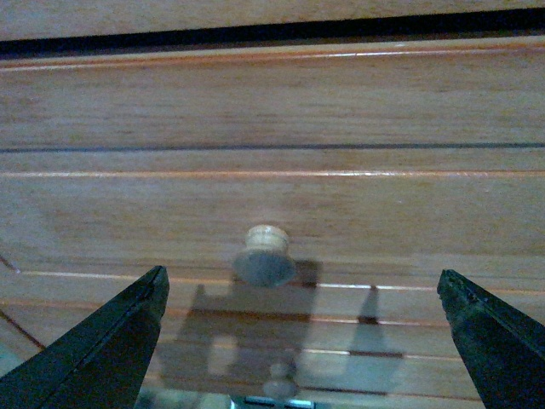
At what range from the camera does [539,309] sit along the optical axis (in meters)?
0.156

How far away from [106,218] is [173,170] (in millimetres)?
43

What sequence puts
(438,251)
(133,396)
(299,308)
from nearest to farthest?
(133,396) < (438,251) < (299,308)

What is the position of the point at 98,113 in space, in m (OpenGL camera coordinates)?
(-0.055, 0.030, -0.107)

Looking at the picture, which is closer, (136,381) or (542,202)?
(136,381)

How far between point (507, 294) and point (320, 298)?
3.29 inches

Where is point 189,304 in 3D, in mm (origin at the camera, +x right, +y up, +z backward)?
(-45, -51, -183)

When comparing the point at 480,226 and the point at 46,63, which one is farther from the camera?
the point at 480,226

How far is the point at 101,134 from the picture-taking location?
113 mm

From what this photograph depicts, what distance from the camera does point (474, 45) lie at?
0.275 feet

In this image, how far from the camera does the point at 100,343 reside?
69mm

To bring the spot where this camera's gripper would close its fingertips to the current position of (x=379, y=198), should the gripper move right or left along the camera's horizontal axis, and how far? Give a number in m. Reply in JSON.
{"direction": "right", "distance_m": 0.029}

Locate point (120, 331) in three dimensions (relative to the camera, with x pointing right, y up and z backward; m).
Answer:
(-0.033, -0.027, -0.075)

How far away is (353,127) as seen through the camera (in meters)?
0.102

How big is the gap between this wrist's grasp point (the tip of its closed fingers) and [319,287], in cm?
6.3

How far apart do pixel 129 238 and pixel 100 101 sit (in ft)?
0.212

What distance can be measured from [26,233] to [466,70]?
0.598 feet

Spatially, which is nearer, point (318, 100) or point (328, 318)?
point (318, 100)

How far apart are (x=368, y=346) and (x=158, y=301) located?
5.63 inches

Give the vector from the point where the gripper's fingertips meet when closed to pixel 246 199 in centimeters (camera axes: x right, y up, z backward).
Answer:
(-1.8, 2.5, -2.5)

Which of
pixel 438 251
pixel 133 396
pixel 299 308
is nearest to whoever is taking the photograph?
pixel 133 396

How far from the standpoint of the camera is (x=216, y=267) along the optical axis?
0.158 m

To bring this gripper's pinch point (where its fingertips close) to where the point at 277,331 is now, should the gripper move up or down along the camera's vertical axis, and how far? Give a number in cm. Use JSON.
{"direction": "down", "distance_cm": 4.7}

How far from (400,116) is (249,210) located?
6.3 cm

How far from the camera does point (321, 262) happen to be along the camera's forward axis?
148mm

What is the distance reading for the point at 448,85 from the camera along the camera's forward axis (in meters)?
0.091

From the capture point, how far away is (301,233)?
136 mm
